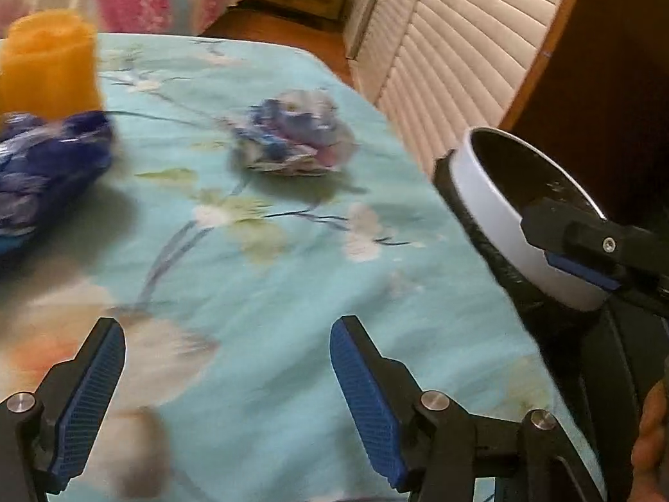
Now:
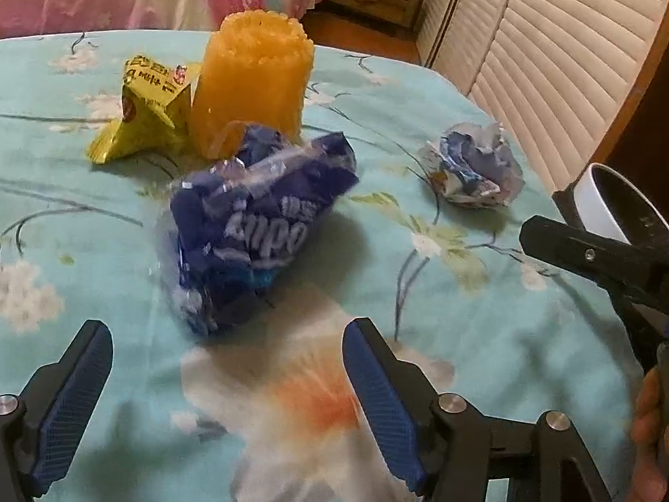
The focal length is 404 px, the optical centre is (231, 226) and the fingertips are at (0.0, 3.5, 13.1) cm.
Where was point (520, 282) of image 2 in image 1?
[341, 251]
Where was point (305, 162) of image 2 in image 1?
[42, 140]
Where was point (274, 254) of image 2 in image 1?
[0, 224]
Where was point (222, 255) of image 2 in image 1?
out of view
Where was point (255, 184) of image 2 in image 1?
out of view
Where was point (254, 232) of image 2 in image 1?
out of view
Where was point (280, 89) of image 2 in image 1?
[56, 80]
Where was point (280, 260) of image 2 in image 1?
[9, 230]
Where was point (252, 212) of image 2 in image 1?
out of view
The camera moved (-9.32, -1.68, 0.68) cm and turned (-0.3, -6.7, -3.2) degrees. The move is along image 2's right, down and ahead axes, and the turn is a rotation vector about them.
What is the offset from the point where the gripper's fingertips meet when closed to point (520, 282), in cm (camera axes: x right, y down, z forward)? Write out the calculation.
In image 1: (341, 251)
Lens distortion: too large to triangulate
Depth by eye ≈ 19.7 cm
Right of the camera ≈ 17.5 cm
Down from the camera ≈ 3.4 cm
Offset = (right, down, depth) − fingertips = (17.5, 3.4, 19.7) − (0.0, 3.5, 13.1) = (17.5, -0.1, 6.6) cm
Between the fingers? no
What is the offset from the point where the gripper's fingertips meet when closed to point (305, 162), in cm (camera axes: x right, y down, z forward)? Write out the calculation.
In image 1: (42, 140)
Lens distortion: too large to triangulate
Depth by eye ≈ 16.2 cm
Right of the camera = (x − centre x) × depth / focal length = (305 − 231) × 16.2 / 404 = 3.0 cm
Down from the camera = (y − centre y) × depth / focal length = (162 − 226) × 16.2 / 404 = -2.6 cm
Offset = (right, down, depth) − fingertips = (3.0, -2.6, 16.2) − (0.0, 3.5, 13.1) = (3.0, -6.1, 3.1) cm
Between the fingers? no
